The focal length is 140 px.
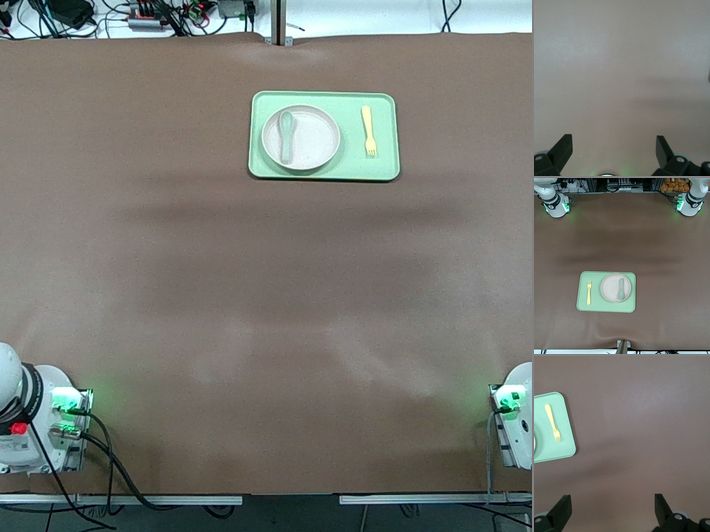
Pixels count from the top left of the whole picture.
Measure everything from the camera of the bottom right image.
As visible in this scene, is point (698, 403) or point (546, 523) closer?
point (546, 523)

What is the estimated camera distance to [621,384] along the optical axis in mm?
547

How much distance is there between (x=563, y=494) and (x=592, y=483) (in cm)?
14.8

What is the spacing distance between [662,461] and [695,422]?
0.200m

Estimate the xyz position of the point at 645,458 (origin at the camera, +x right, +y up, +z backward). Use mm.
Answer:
(99, -62, -595)

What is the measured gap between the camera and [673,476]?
60.3 centimetres

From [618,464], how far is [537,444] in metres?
0.356

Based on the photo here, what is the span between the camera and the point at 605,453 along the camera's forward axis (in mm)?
598

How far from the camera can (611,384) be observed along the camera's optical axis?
549 millimetres

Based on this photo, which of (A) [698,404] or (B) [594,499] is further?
(B) [594,499]

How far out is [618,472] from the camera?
61.0 cm

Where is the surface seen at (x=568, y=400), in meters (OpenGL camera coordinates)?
(-0.216, 0.174, -0.566)

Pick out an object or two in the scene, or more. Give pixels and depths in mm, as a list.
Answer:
- fork (552, 422): 577 mm

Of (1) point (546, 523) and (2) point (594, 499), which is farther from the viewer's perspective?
(2) point (594, 499)

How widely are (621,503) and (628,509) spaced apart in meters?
0.042

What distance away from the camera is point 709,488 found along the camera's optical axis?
60.7cm

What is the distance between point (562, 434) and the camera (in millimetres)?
587

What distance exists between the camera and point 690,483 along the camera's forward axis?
60.6 cm
